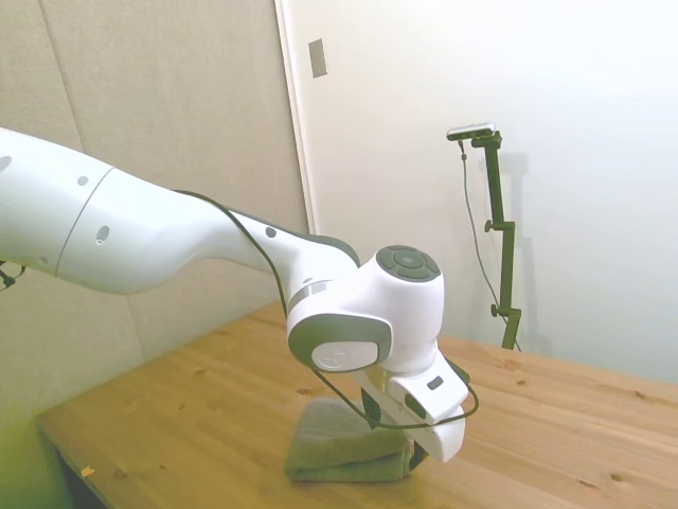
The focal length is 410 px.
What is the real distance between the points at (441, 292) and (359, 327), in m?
0.093
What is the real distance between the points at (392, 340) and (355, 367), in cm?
4.8
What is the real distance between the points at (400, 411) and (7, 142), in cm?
49.7
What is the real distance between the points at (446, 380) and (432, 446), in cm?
9.2
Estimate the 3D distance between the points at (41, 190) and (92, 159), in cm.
5.4
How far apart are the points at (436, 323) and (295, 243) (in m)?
0.192
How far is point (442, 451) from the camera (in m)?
0.488
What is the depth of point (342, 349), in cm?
42.5
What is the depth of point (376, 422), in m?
0.654
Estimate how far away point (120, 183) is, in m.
0.347
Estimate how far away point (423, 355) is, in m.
0.471
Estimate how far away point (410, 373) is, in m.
0.477
